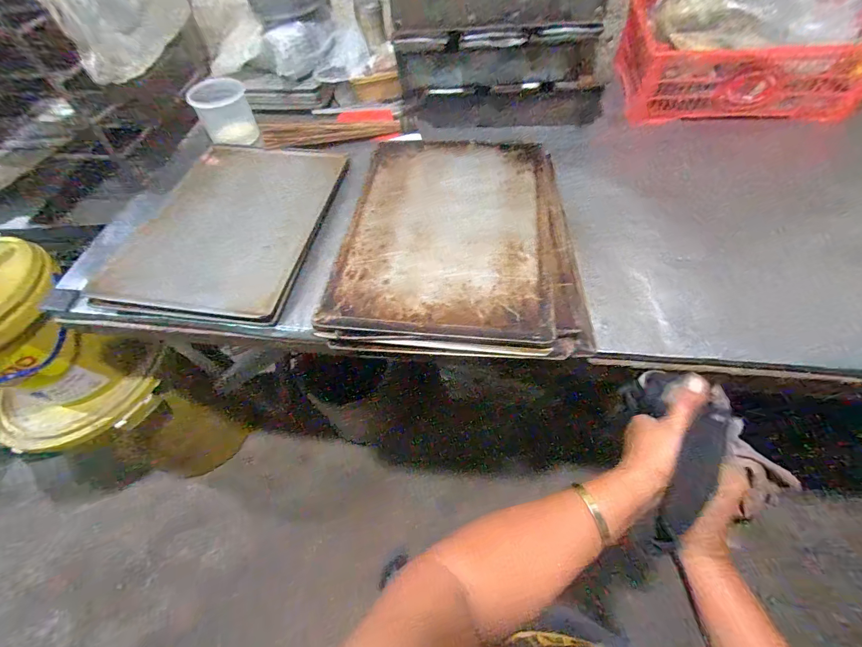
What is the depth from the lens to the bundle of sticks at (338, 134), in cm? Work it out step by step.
Opposite edges: (261, 132), (401, 132)
Physical size across the line of sight ≈ 34.2 cm
Apparent size = 401 - 261 = 140 px
Focal length ≈ 360 px
Depth = focal length · physical size / apparent size = 360 · 34.2 / 140 = 87.9 cm
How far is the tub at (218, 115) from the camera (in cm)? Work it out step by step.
Opposite edges: (187, 91), (260, 140)
Physical size across the line of sight ≈ 20.4 cm
Apparent size = √((260 - 187)² + (140 - 91)²) = 88 px
Depth = focal length · physical size / apparent size = 360 · 20.4 / 88 = 83.5 cm
